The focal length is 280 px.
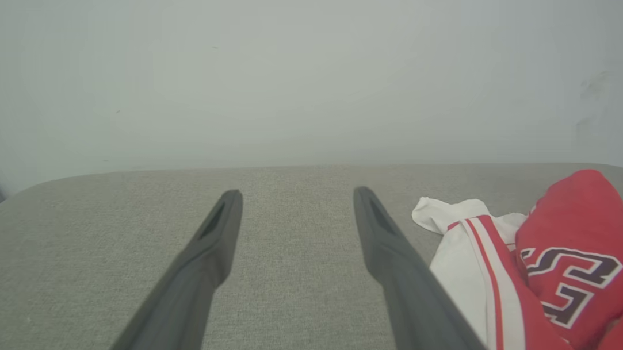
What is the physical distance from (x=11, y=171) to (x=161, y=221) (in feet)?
1.904

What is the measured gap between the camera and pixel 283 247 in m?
0.287

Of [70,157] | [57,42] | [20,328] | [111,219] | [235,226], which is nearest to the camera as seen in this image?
[235,226]

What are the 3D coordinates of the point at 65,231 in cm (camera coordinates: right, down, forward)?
(-28.0, 6.4, 30.9)

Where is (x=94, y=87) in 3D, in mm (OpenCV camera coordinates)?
(-422, -171, 532)

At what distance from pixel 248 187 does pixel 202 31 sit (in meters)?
0.316

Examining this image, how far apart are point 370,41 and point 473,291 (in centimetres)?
47.5

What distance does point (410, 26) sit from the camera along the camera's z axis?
1.744 ft

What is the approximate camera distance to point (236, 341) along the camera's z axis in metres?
0.205

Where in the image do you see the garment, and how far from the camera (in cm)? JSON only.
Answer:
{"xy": [577, 265], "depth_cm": 17.8}

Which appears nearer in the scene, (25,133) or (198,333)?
(198,333)

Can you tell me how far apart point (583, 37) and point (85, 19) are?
3.229 ft

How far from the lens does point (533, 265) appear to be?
194 mm

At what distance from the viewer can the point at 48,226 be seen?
0.317 m

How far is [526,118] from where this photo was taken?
0.648 meters

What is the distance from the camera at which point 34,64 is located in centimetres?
50.1

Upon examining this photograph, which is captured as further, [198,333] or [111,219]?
[111,219]

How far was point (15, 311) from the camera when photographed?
0.221m
